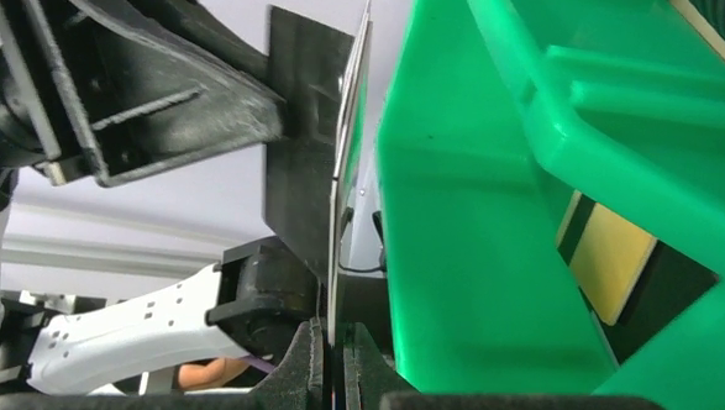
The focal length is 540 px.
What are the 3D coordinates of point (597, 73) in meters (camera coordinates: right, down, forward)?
(0.050, -0.028, 0.116)

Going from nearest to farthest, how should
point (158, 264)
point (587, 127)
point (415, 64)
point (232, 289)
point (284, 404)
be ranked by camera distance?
point (284, 404) → point (587, 127) → point (415, 64) → point (232, 289) → point (158, 264)

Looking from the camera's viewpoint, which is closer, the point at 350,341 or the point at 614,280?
the point at 350,341

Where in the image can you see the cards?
[341, 175]

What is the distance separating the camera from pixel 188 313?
40.6 centimetres

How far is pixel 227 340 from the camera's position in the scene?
0.40 m

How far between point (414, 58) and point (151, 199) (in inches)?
24.14

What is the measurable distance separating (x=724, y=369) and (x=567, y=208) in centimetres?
13.2

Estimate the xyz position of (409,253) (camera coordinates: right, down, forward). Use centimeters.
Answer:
(1.9, 2.0, 21.9)

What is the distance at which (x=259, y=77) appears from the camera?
0.634 feet

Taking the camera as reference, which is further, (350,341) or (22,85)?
(22,85)

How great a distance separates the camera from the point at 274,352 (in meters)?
0.40

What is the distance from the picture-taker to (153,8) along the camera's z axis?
0.21m

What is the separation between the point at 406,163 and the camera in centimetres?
25.8

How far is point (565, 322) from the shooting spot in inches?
8.21

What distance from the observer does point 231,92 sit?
18.6cm

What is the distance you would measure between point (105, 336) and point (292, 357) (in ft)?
1.26

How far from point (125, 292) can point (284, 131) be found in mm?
742
